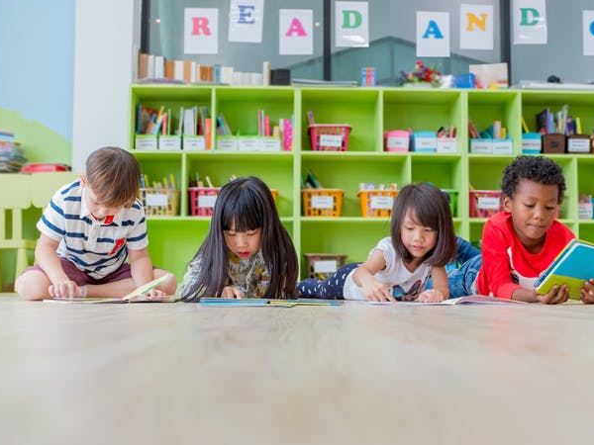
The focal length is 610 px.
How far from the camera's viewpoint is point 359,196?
342 cm

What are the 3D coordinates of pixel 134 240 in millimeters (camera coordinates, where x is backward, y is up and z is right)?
(-1753, -52, -463)

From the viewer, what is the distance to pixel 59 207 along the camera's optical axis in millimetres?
1648

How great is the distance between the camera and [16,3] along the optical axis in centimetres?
357

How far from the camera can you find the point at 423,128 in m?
3.55

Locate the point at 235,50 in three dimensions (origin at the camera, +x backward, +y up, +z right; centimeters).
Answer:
(-358, 101, -36)

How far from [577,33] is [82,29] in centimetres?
287

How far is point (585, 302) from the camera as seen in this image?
1.30m

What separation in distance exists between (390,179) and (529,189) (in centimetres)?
185

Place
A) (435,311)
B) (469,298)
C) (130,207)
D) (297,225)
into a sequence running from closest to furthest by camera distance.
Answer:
(435,311) < (469,298) < (130,207) < (297,225)

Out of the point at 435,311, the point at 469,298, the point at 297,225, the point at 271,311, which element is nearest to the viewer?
the point at 435,311

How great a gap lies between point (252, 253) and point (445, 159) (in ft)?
6.69

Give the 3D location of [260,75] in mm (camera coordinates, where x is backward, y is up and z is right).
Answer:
(-3423, 827, -202)

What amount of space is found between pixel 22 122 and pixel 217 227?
8.10ft

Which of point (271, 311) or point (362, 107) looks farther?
point (362, 107)

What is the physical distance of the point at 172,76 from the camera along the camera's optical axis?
3416 millimetres

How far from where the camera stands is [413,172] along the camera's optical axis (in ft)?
11.5

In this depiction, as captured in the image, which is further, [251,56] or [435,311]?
[251,56]

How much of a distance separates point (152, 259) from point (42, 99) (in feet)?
3.66

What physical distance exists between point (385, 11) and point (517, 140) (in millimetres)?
1137

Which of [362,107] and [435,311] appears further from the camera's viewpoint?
[362,107]

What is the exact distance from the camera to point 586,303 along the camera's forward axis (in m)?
1.29

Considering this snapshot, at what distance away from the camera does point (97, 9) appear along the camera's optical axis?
338 cm
